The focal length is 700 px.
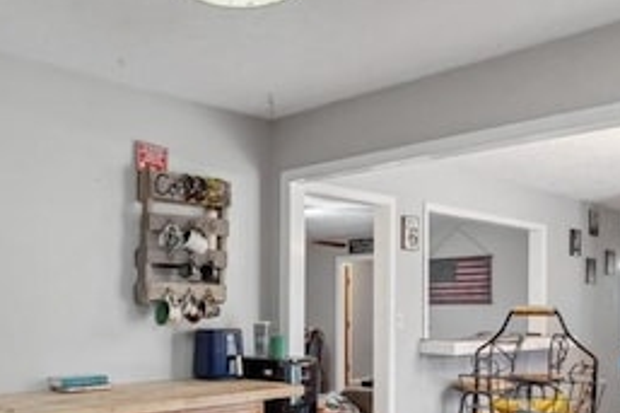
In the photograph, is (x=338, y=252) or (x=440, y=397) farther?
(x=338, y=252)

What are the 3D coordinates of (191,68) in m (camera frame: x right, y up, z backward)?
(-0.56, 0.61, -3.30)

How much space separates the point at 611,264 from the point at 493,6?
19.3ft

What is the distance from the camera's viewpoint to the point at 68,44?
2.96 m

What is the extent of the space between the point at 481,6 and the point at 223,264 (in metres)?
1.75

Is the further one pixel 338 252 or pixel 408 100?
pixel 338 252

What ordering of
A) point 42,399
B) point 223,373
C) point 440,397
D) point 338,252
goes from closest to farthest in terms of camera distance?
point 42,399, point 223,373, point 440,397, point 338,252

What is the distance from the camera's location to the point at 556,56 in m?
3.07

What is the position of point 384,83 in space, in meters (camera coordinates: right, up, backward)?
(0.35, 0.58, -3.58)

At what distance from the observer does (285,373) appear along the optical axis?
140 inches

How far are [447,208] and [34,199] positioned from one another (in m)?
3.48

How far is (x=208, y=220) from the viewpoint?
3.66 meters

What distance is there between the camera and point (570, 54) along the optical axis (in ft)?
9.94

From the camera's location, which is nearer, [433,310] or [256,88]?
[256,88]

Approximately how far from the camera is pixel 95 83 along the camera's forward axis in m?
3.37

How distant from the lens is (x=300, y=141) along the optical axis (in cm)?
406

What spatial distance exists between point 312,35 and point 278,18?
21 centimetres

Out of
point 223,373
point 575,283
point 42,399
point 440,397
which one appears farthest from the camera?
point 575,283

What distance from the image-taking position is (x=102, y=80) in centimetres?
339

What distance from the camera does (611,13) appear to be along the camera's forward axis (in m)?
2.83

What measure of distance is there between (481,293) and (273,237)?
12.6ft

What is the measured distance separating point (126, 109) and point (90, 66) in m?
0.33

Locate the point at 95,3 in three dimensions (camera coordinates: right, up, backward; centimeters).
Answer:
(-79, 72, -259)
